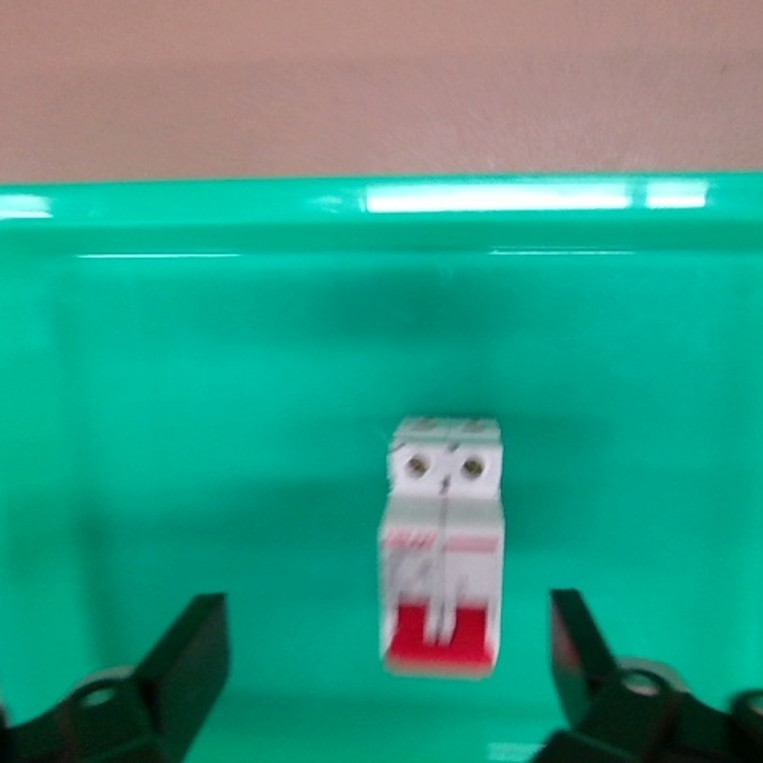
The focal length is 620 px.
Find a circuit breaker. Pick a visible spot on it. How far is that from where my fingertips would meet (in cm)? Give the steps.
Where the fingertips would meet: pixel (387, 608), depth ~ 16.4 cm
Circuit breaker: pixel (444, 546), depth ~ 17.9 cm
Forward = object depth - fingertip depth = 17.9 - 16.4 = 1.5 cm
Right of the fingertips ~ 1.6 cm
Down from the fingertips ~ -1.3 cm
Distance = sqrt(forward**2 + right**2 + down**2) = sqrt(1.5**2 + 1.6**2 + (-1.3)**2) = 2.5 cm
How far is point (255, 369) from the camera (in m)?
0.237
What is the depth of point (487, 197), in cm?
18.9
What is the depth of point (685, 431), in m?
0.231
